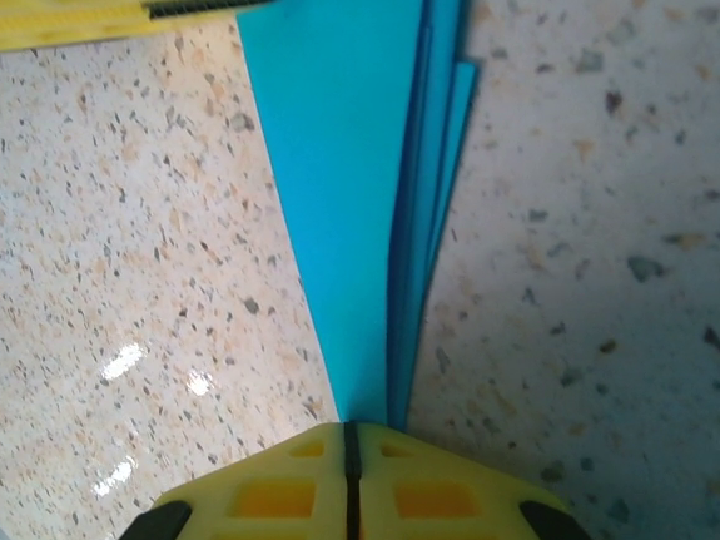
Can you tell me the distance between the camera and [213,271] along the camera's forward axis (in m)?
0.106

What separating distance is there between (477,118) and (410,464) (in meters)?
0.052

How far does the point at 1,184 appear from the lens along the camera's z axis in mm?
149

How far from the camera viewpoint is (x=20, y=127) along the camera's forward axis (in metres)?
0.136

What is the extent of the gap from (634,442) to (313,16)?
0.079 m

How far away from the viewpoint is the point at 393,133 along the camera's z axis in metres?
0.074

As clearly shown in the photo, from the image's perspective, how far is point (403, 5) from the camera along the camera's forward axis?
6.9 cm

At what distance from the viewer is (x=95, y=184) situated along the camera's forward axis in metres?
0.122

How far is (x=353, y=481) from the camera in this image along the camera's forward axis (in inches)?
2.86

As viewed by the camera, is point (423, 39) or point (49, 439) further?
point (49, 439)

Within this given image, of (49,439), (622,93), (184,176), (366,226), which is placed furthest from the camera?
(49,439)

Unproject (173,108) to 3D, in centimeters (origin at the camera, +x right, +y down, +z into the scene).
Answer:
(-3.9, -3.4, 10.1)

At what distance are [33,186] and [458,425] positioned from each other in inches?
5.32

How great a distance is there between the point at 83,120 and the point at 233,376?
0.074m

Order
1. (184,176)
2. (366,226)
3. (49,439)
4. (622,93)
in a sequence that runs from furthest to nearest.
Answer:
(49,439)
(184,176)
(366,226)
(622,93)

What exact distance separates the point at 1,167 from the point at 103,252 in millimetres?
54

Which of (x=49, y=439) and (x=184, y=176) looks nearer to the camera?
(x=184, y=176)

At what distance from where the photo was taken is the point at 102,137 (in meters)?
0.117

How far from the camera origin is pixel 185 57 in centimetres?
9.6

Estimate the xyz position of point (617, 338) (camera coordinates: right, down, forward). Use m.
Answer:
(0.035, 0.009, 0.067)

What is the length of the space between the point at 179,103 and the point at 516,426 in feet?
0.290

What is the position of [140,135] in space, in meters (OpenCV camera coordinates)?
(-0.050, -0.030, 0.109)
